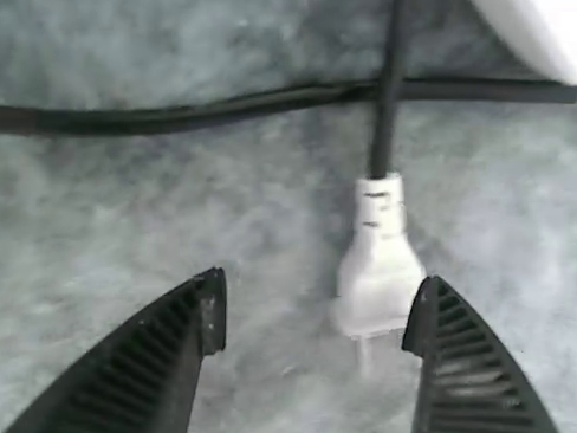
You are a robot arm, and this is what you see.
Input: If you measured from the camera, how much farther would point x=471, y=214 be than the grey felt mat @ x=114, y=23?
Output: Approximately 3.2 cm.
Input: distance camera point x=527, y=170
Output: Approximately 13.4 cm.
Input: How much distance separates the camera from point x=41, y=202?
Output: Approximately 11.5 cm.
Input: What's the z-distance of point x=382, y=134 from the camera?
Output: Approximately 11.8 cm.
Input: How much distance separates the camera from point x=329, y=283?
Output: Approximately 13.6 cm.
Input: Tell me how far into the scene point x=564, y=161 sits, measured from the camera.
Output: Approximately 13.5 cm.
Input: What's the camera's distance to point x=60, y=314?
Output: Approximately 12.7 cm.
